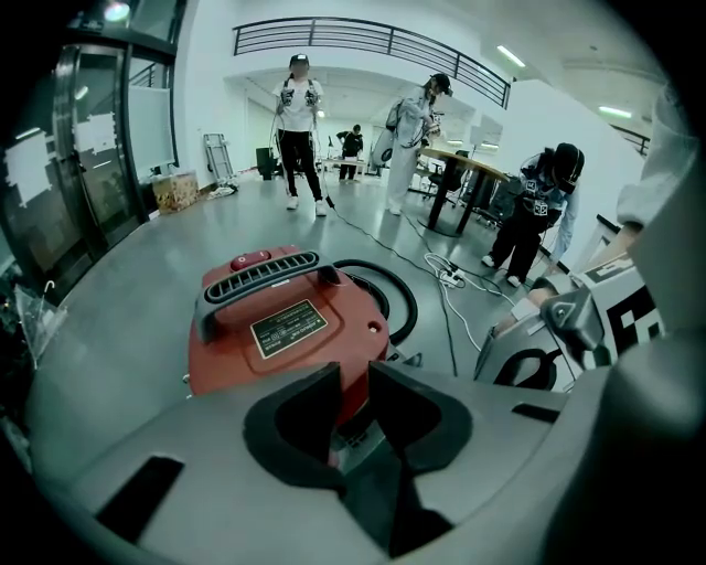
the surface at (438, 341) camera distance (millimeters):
647
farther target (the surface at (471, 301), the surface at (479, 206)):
surface at (479, 206)
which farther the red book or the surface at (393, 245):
no red book visible
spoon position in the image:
not in view
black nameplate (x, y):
(290, 328)
